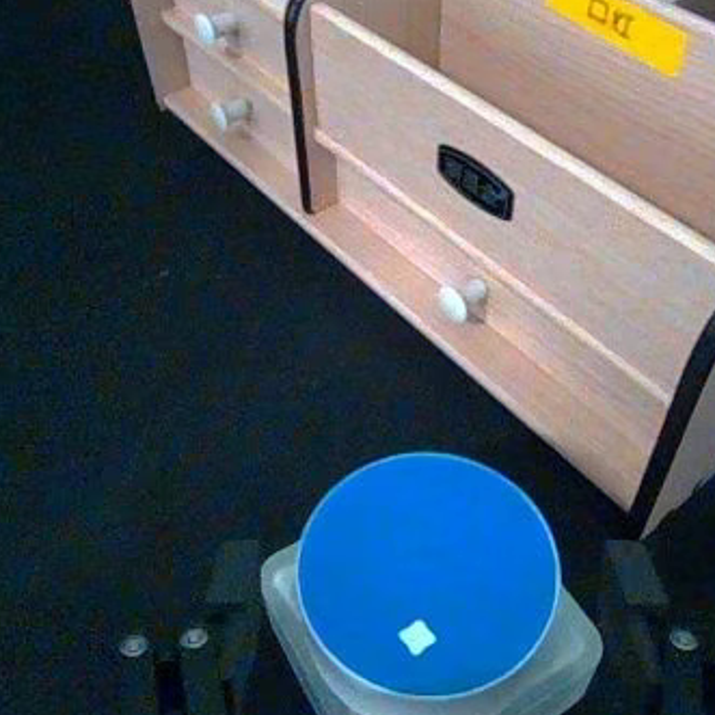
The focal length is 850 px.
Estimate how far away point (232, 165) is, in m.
0.35
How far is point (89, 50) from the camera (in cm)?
42.0
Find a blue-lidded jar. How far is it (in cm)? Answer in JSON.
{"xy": [428, 575], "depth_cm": 17.1}
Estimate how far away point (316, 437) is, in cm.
26.1
